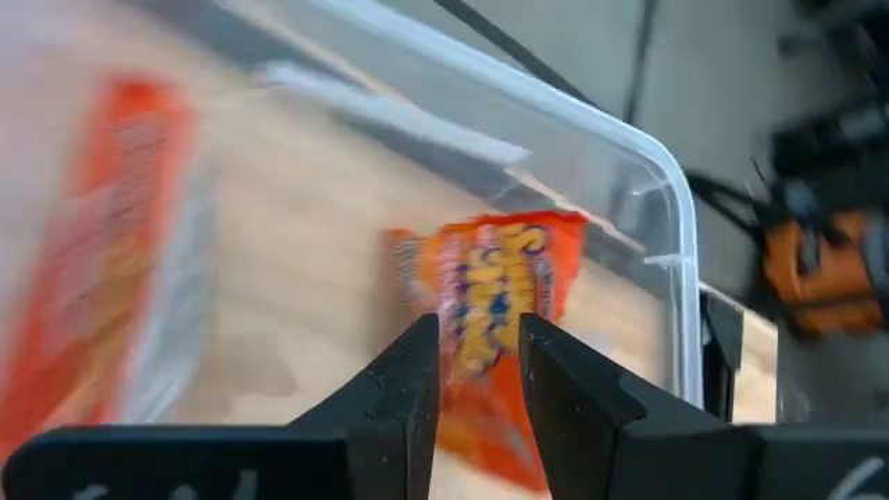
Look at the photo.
The range from the camera to the orange-red noodle packet at (493, 297) is 23.8 centimeters.
I need to move sideways to line up with the orange-red noodle packet at (493, 297), and the move is 1.7 centimeters to the right.
